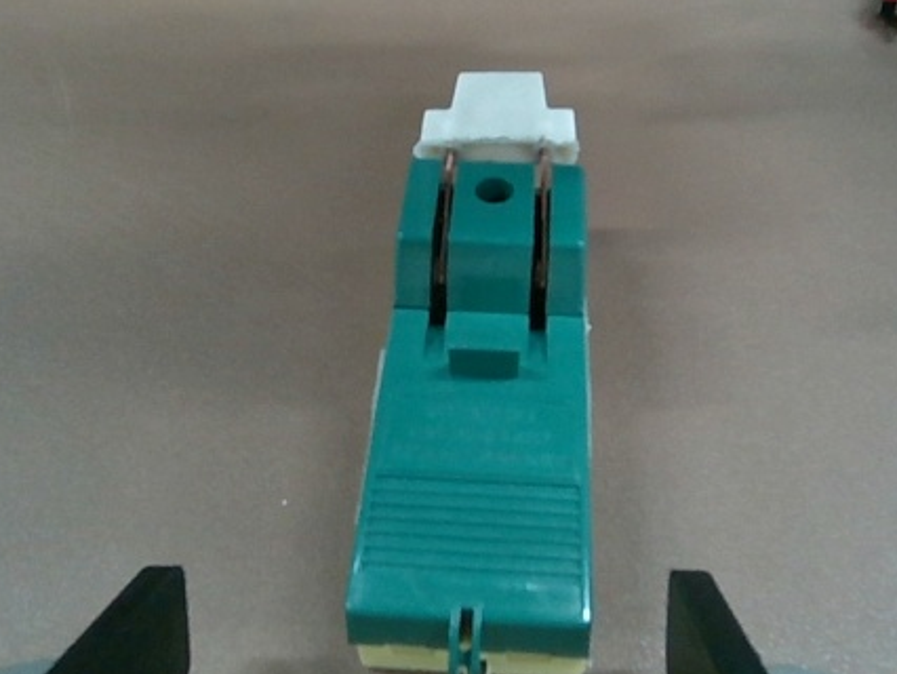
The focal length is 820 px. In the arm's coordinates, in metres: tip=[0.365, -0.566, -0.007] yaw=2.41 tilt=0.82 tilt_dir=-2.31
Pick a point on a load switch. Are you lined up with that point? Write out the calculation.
Load switch: pixel (476, 426)
Going straight down, the gripper lands at: (427, 616)
Offset right in the image ≈ 0.010 m
Offset up in the image ≈ 0.025 m
Image right, in the arm's axes = (cos(yaw), sin(yaw)) = (cos(2.41), sin(2.41)) = (-0.744, 0.668)
Image up, in the arm's axes = (-sin(yaw), cos(yaw)) = (-0.668, -0.744)
Move = offset right × image right + offset up × image up = 0.010 × (-0.744, 0.668) + 0.025 × (-0.668, -0.744) = (-0.024, -0.012) m
Goal = tip + move = (0.365, -0.566) + (-0.024, -0.012) = (0.341, -0.578) m
Length of the move = √((-0.024)² + (-0.012)²) = 0.027 m
Lined up (within 0.02 m)? 0.027 ≥ 0.02, so no
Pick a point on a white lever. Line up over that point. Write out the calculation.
White lever: pixel (502, 119)
Going straight down, the gripper lands at: (427, 616)
Offset right in the image ≈ 0.017 m
Offset up in the image ≈ 0.100 m
Image right, in the arm's axes = (cos(yaw), sin(yaw)) = (cos(2.41), sin(2.41)) = (-0.744, 0.668)
Image up, in the arm's axes = (-sin(yaw), cos(yaw)) = (-0.668, -0.744)
Move = offset right × image right + offset up × image up = 0.017 × (-0.744, 0.668) + 0.100 × (-0.668, -0.744) = (-0.079, -0.063) m
Goal = tip + move = (0.365, -0.566) + (-0.079, -0.063) = (0.286, -0.629) m
Length of the move = √((-0.079)² + (-0.063)²) = 0.101 m
Lined up before moving (within 0.02 m)? 0.101 ≥ 0.02, so no
